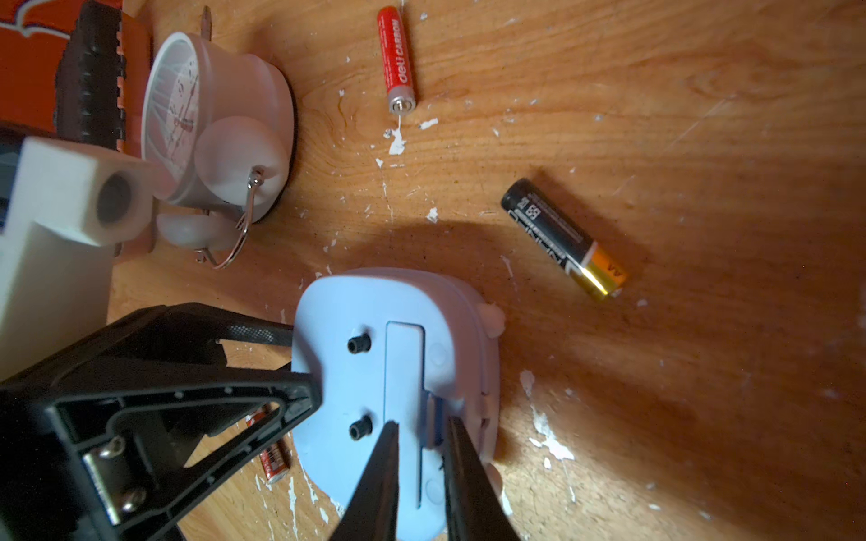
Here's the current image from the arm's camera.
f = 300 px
1. If the camera's view of one object were obstructed by the other after lining them up, which would be doing the obstructing, the black-and-gold battery located at column 569, row 246 or the red battery located at column 392, row 32?
the black-and-gold battery
2. Does reaching the black-and-gold battery located at column 569, row 246 with the camera take a longer move than reaching the red battery located at column 392, row 32?
no
3. Sweeping across the image from its right edge, which of the black-and-gold battery located at column 569, row 246 or the red battery located at column 392, row 32 would the gripper draw level with first?
the black-and-gold battery
4. If you numbered the red battery located at column 392, row 32 and the black-and-gold battery located at column 569, row 246 from left to right, which would get number 1: the red battery located at column 392, row 32 or the black-and-gold battery located at column 569, row 246?
the red battery
5. Taking the top-left corner as the origin, which would have the minimum y pixel coordinate, the red battery located at column 392, row 32 or the black-and-gold battery located at column 569, row 246?
the red battery
